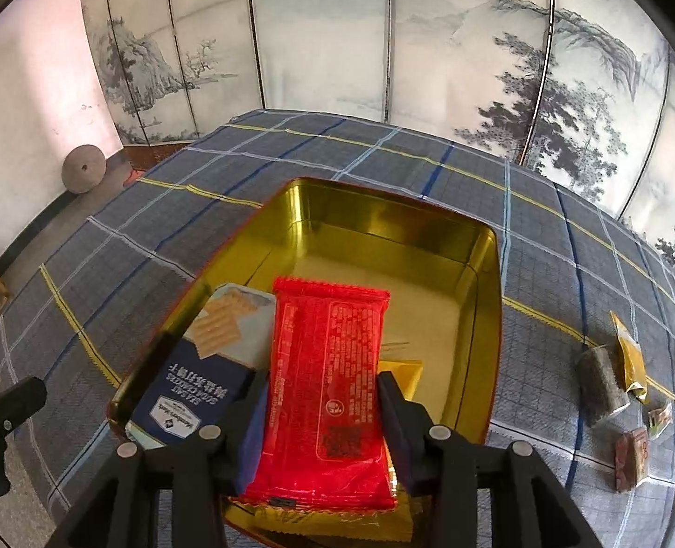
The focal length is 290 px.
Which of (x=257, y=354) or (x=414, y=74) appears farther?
(x=414, y=74)

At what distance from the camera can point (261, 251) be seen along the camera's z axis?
224 millimetres

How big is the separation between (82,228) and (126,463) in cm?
42.8

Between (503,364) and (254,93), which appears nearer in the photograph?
(503,364)

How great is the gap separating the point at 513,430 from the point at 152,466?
0.644 feet

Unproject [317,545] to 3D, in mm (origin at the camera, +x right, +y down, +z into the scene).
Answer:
(-8, 141, 99)

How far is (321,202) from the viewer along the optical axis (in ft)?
0.82

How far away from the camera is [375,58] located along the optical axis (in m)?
0.76

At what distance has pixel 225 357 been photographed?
13.9 centimetres

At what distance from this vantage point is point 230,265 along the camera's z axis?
189 millimetres

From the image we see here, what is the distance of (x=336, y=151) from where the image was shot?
1.303ft

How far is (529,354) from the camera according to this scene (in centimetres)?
17.9

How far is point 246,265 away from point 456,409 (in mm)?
178

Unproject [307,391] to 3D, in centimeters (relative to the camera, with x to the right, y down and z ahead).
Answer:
(-1.1, 4.5, 10.3)

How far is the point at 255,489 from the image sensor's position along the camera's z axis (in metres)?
0.08

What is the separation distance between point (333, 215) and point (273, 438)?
7.92 inches

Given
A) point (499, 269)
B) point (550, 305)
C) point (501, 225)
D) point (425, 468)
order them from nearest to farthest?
1. point (425, 468)
2. point (499, 269)
3. point (550, 305)
4. point (501, 225)

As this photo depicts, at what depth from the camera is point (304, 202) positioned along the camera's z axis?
9.94 inches

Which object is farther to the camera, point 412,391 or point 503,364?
point 503,364

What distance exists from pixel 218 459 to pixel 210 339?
0.10 metres

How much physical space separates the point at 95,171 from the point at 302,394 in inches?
114.90

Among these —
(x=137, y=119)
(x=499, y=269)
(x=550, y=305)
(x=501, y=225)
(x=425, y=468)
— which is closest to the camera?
(x=425, y=468)

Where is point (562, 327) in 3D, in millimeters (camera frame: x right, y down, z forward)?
(202, 41, 195)
